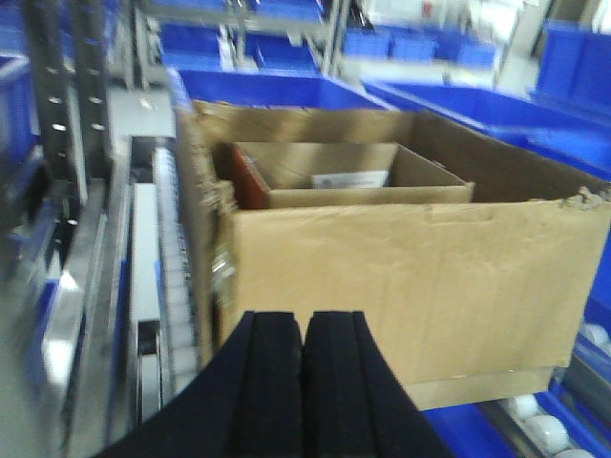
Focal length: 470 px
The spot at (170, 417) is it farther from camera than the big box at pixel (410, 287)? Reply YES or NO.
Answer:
NO
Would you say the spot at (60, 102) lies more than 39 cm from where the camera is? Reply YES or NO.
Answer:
YES
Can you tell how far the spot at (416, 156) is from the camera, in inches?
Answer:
Roughly 20.2 in
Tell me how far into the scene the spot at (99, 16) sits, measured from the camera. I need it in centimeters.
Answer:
Roughly 78.0 cm
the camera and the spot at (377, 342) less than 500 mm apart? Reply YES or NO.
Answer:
YES
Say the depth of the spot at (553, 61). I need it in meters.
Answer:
Roughly 1.098 m
